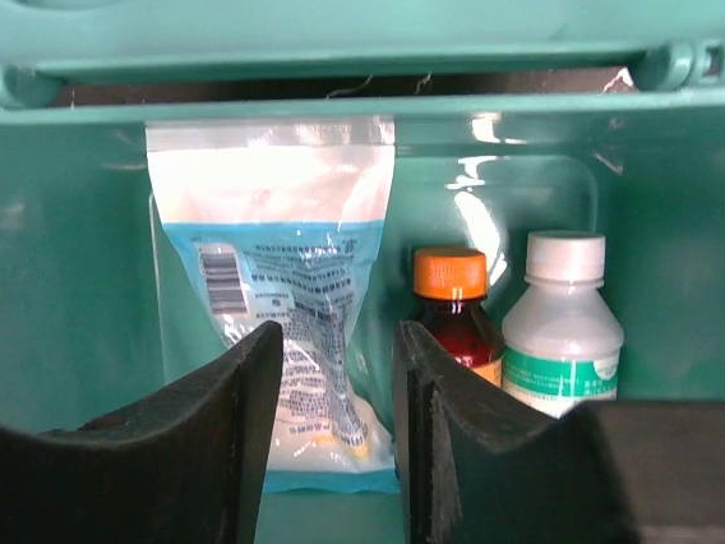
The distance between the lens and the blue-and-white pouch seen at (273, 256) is 0.180 m.
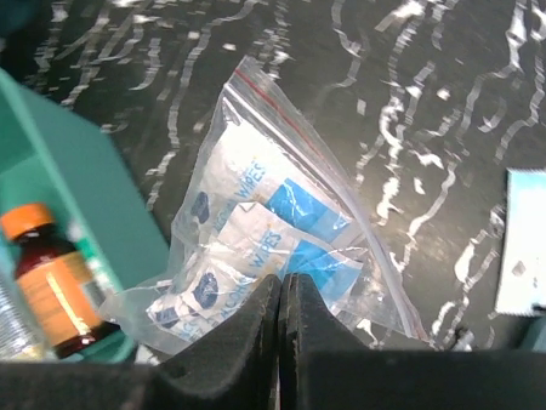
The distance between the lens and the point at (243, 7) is 0.346 m.
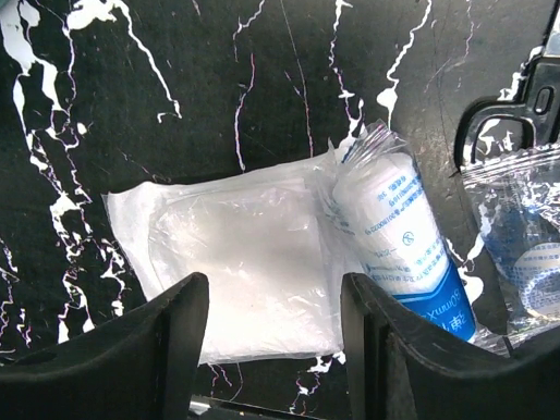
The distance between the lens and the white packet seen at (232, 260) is 0.185 m.
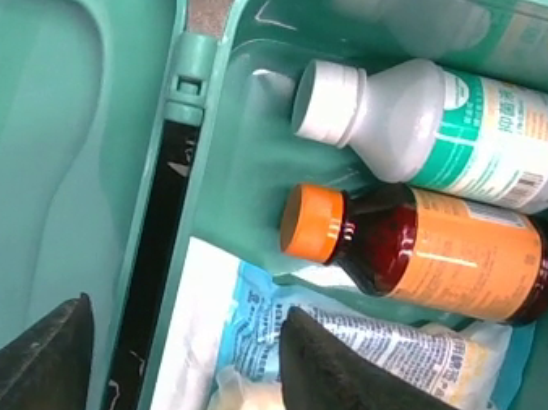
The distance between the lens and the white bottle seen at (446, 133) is 0.228 m.
